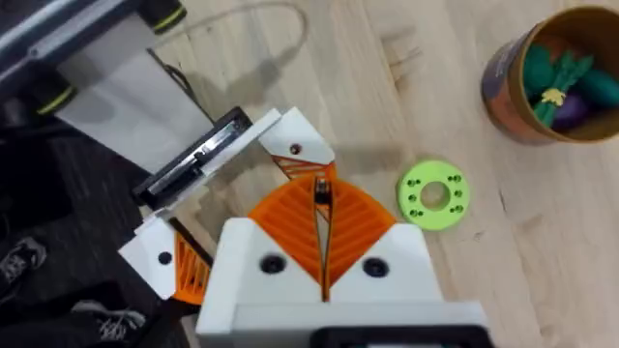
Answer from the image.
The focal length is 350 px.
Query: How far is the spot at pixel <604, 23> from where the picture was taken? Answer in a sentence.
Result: That's 0.356 m.
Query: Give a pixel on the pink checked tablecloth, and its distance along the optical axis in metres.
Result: I can't find the pink checked tablecloth in this picture.
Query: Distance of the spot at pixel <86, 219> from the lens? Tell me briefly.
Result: Around 1.281 m.
